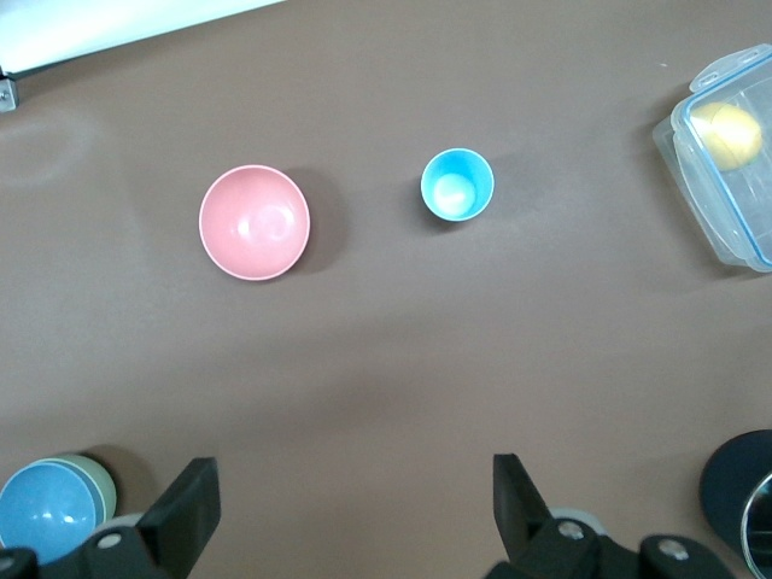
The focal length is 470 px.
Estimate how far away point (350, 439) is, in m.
0.61
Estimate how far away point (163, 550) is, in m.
0.11
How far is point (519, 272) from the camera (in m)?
0.58
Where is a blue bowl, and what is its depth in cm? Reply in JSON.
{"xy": [456, 181], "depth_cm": 57.0}
